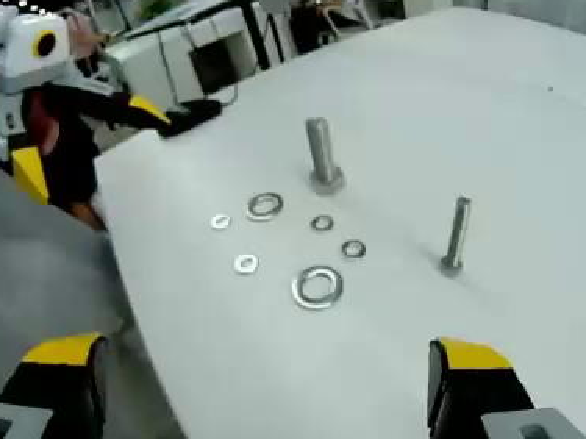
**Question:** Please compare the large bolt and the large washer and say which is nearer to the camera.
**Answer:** The large washer.

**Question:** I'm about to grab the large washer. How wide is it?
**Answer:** 3.6cm.

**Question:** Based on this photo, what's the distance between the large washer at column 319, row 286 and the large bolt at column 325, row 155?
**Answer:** 11.3cm.

